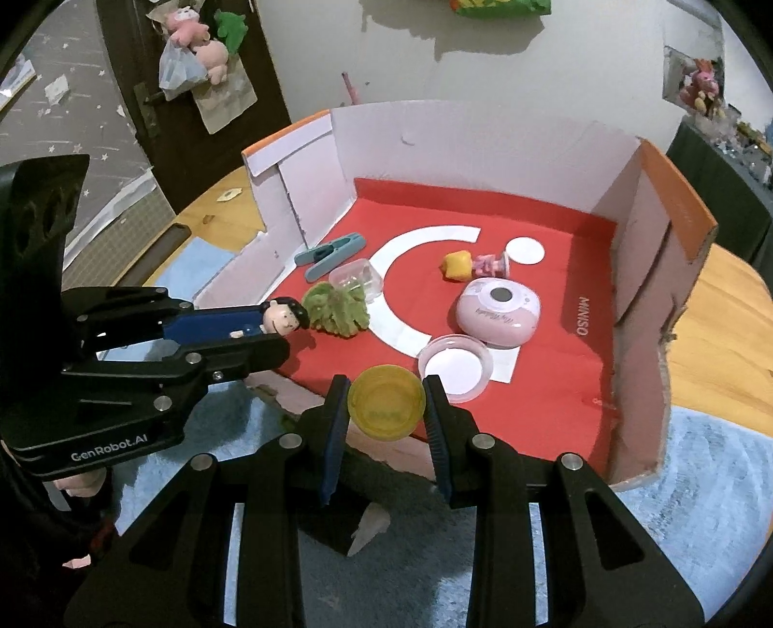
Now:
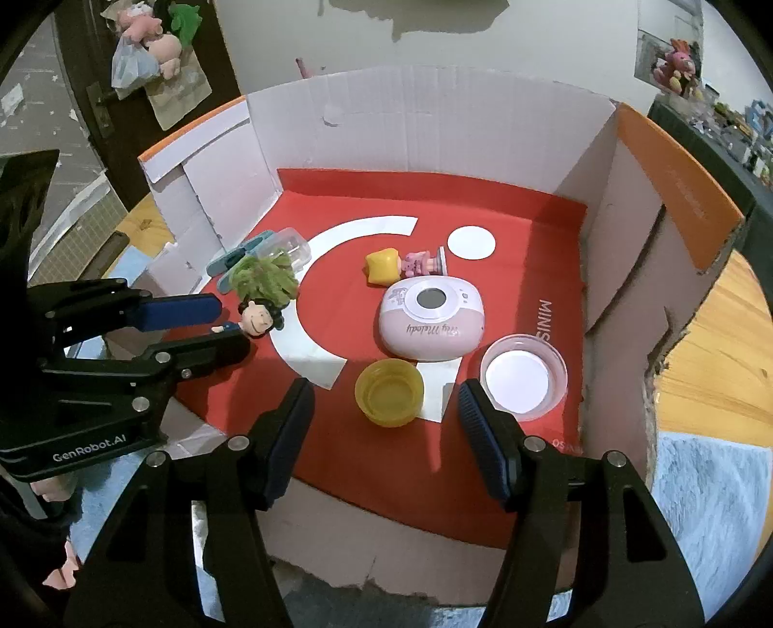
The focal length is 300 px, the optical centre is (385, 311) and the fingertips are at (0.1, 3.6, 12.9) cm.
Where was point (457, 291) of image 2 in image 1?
[520, 290]
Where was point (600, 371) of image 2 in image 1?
[626, 352]
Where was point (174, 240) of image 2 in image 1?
[266, 230]
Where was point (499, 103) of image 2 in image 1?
[550, 137]
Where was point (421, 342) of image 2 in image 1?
[493, 327]
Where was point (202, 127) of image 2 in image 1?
[294, 134]
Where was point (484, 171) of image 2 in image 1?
[534, 192]
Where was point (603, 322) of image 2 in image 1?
[628, 315]
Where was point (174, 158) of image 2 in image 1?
[271, 158]
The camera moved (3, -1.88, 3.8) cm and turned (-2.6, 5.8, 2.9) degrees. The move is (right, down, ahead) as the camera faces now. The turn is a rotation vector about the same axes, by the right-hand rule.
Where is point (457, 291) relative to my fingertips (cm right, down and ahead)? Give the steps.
Match in image 1: (520, 290)
Lens distortion: too large to triangulate
Depth: about 14.2 cm
Right of the camera = (x - centre x) * depth / focal length = (457 - 385) * 14.2 / 300 = 3.4 cm
Down from the camera = (y - centre y) * depth / focal length = (291 - 311) * 14.2 / 300 = -0.9 cm
Offset = (right, down, depth) - fingertips = (3.4, -0.9, 14.2) - (0.1, 3.6, 12.9) = (3.3, -4.5, 1.3) cm
If I closed now, would that point be between the fingertips? no
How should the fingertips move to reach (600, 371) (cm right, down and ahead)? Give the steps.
Match in image 1: (626, 352)
Lens distortion: too large to triangulate
Depth: about 11.7 cm
Right of the camera: about 10.6 cm
Down from the camera: about 3.0 cm
Offset = (right, down, depth) - fingertips = (10.6, 3.0, 11.7) - (0.1, 3.6, 12.9) = (10.5, -0.6, -1.2) cm
If I closed now, would that point be between the fingertips? no
